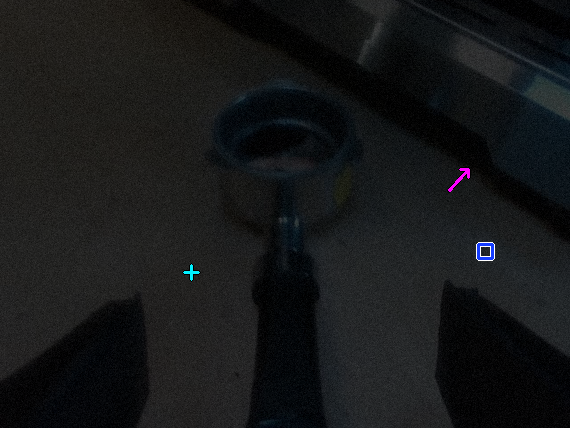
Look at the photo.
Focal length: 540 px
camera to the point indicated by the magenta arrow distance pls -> Approx. 270mm.
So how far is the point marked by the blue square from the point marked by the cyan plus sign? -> Approx. 129mm.
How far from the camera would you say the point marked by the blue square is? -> Approx. 242mm.
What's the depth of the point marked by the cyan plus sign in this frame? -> Approx. 227mm.
